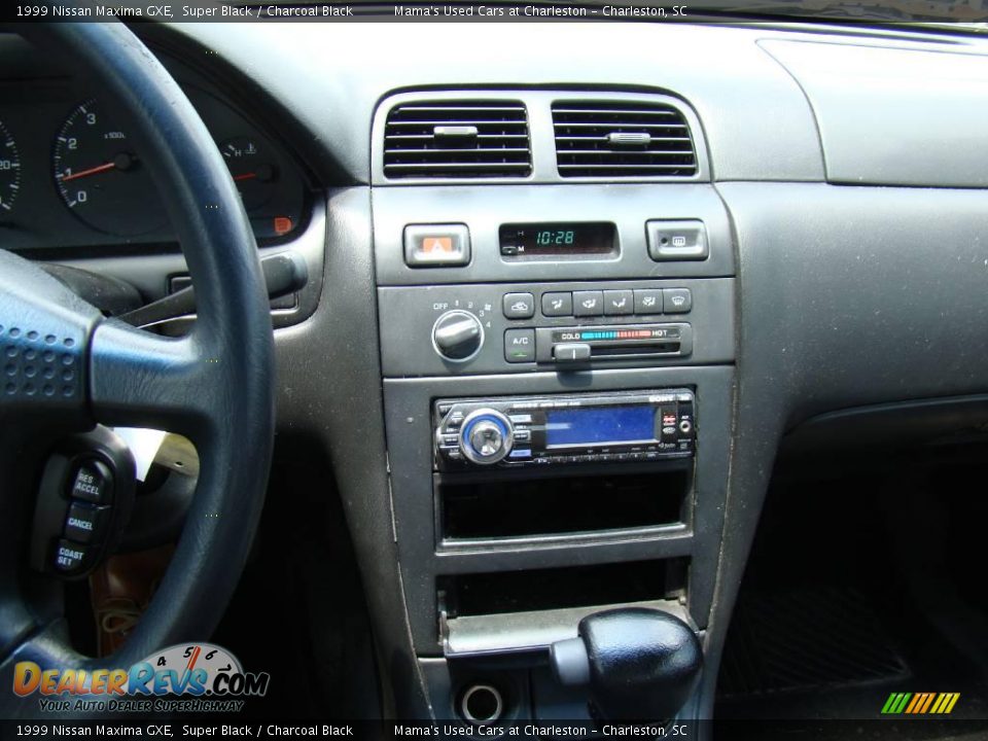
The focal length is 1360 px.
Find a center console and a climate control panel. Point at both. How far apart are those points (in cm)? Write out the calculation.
Center console: at (552, 416), depth ≈ 92.9 cm
Climate control panel: at (554, 324), depth ≈ 92.7 cm
Difference in the image plane ≈ 6.2 cm
Depth difference = 92.9 - 92.7 = 0.2 cm
Total distance = √(difference in the image plane² + depth difference²) = √(6.2² + 0.2²) = 6.2 cm
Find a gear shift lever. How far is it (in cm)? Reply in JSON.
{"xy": [632, 663], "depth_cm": 91.6}
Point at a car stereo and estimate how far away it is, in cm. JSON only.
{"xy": [565, 428], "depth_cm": 93.2}
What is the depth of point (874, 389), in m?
1.004
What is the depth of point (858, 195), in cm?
99.2
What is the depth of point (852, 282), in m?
0.972
